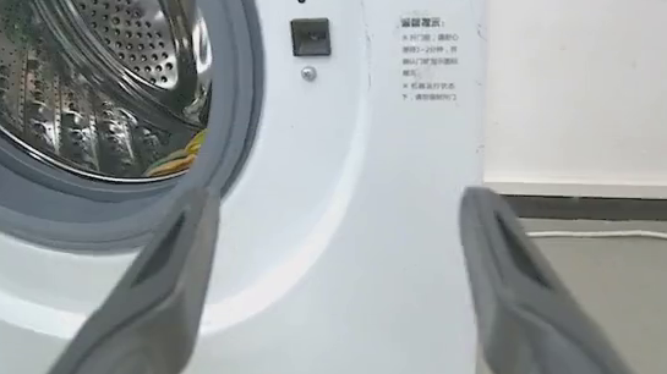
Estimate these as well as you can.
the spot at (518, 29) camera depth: 0.81 metres
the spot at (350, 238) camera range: 0.38 metres
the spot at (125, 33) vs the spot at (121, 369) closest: the spot at (121, 369)
